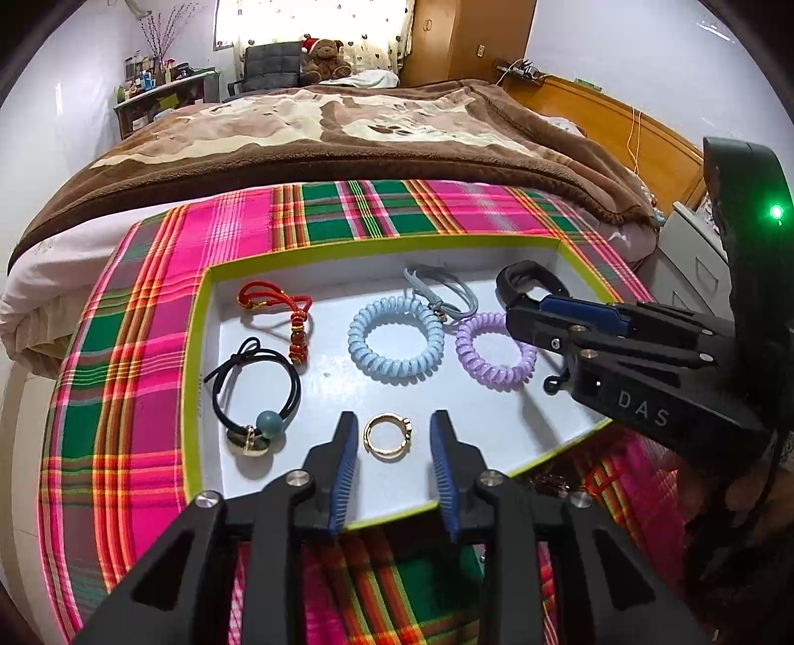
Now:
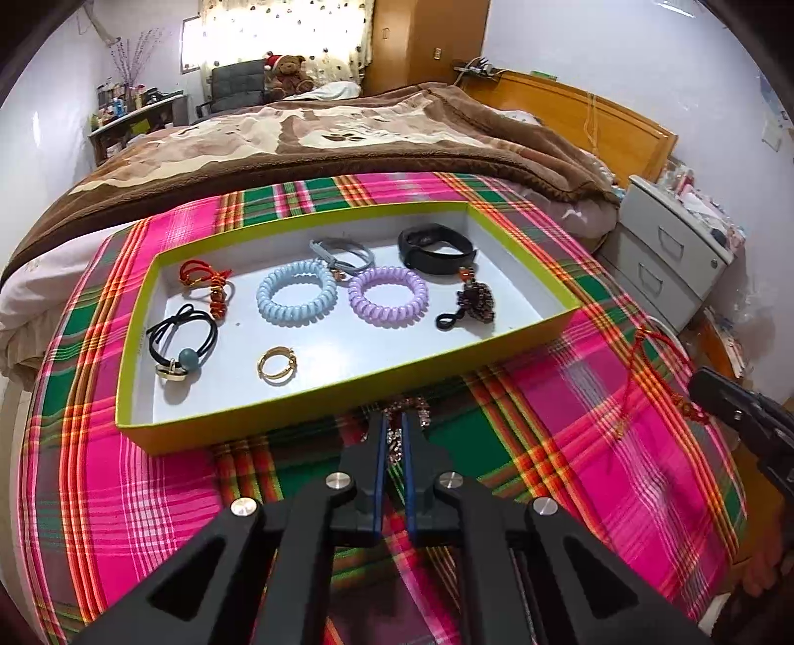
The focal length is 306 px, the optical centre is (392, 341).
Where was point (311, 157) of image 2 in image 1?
[367, 151]
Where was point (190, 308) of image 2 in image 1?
[255, 344]
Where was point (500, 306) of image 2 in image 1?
hidden
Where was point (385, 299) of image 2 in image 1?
[496, 356]
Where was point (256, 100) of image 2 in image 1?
[291, 82]
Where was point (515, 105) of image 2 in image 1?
[557, 112]
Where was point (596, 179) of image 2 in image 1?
[642, 202]
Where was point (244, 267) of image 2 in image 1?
[321, 291]
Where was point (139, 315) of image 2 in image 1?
[194, 352]
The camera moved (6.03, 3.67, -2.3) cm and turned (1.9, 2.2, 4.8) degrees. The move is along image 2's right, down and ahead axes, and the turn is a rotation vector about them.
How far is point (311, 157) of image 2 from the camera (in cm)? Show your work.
Match in image 1: (367, 151)
Lens distortion: too large to triangulate
Depth by eye ~ 43.9 cm
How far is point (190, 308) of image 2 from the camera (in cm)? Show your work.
Match in image 1: (255, 344)
Lens distortion: too large to triangulate
Depth by eye ~ 18.6 cm
